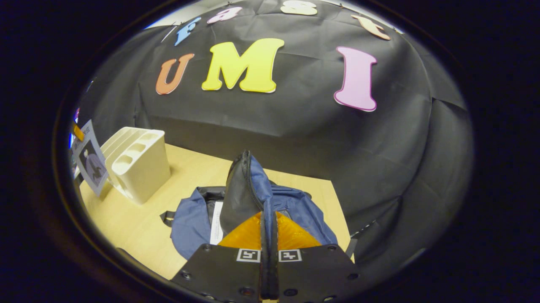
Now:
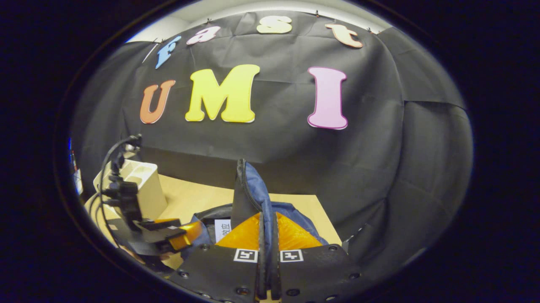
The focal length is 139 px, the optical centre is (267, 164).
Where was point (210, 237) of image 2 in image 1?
[208, 215]
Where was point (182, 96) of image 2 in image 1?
[200, 67]
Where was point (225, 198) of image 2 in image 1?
hidden
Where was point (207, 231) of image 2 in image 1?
[206, 208]
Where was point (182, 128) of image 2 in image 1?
[197, 97]
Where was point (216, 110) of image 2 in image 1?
[234, 79]
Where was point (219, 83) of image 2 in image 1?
[240, 54]
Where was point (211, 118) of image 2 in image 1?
[229, 86]
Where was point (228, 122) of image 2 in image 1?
[246, 91]
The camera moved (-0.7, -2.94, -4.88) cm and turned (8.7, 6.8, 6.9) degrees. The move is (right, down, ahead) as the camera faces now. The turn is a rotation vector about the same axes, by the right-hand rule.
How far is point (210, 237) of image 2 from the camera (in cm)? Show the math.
In image 1: (208, 215)
Lens distortion: too large to triangulate
Depth ≈ 30.8 cm
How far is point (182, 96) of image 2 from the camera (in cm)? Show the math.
In image 1: (200, 67)
Lens distortion: too large to triangulate
Depth ≈ 52.6 cm
